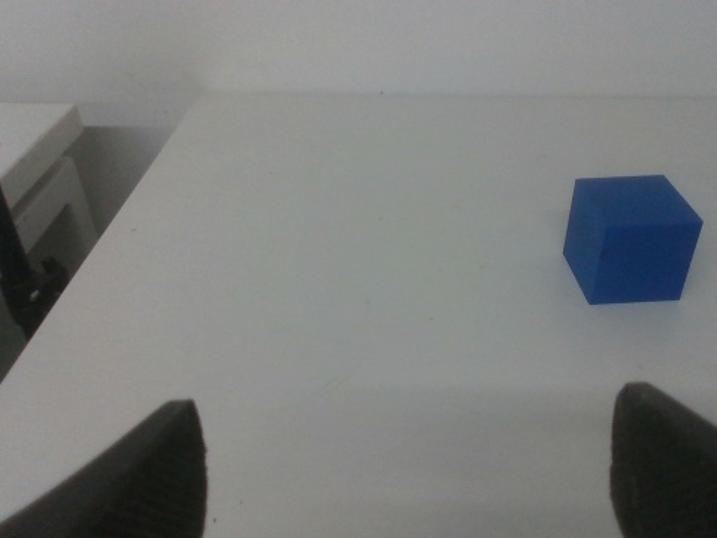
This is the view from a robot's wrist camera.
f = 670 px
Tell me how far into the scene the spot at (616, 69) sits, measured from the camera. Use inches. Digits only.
23.1
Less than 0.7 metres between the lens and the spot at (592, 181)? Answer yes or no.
Yes
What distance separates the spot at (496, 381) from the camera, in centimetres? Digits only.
31.6
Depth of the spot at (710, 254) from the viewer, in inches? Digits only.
15.5
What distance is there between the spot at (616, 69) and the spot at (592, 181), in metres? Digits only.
0.271
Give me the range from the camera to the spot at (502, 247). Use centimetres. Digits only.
41.0
